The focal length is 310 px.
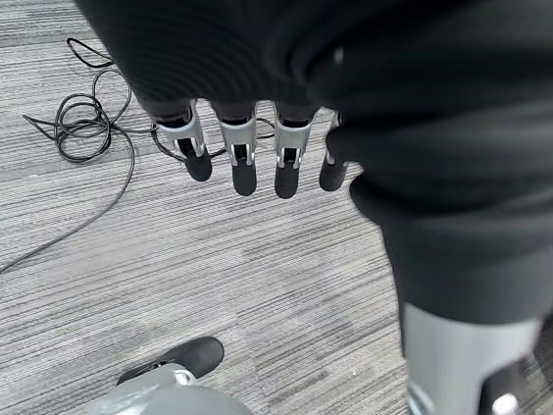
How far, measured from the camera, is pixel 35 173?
1.943 ft

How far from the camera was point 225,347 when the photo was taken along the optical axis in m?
0.563

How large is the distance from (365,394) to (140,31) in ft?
2.362

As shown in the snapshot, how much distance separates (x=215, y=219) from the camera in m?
0.649

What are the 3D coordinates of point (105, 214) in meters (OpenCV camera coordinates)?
(-0.336, 0.015, 0.597)

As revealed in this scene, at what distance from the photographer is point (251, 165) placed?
18.4cm

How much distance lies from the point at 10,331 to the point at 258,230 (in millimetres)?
469

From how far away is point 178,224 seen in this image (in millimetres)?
626

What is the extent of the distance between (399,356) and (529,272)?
0.730 metres

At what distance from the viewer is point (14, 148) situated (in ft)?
1.963

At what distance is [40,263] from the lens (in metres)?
0.537

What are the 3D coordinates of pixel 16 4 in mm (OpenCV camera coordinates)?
(-570, -443, 694)

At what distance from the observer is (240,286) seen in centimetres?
61.0

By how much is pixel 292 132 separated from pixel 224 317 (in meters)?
0.506

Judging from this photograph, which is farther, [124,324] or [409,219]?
[124,324]

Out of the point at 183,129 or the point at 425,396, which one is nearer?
the point at 425,396
